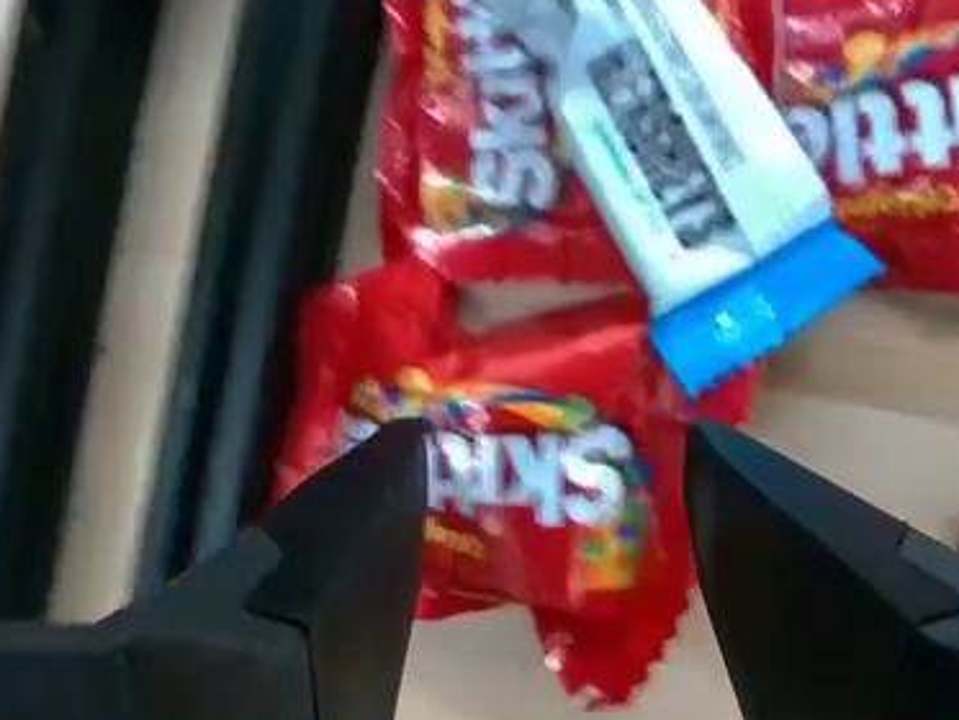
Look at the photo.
How far past the fingertips, in the pointing direction, is the glossy red candy packet at pixel [548, 399]? No need to be exact.
2 centimeters.

